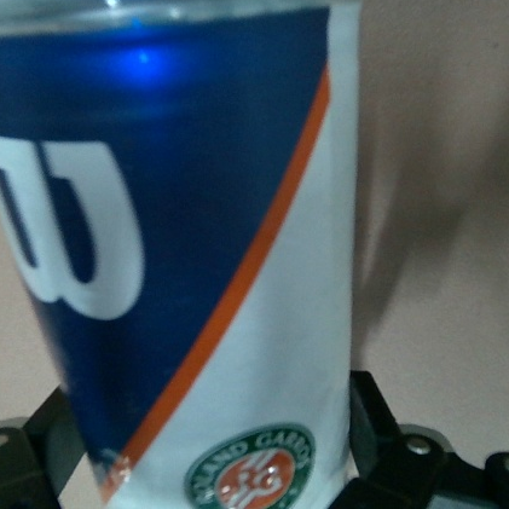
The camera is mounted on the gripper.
Operator: How far apart are the fingertips and the can? Use a full sentence.
Robot: The distance from the fingertips to the can is 11.4 centimetres.
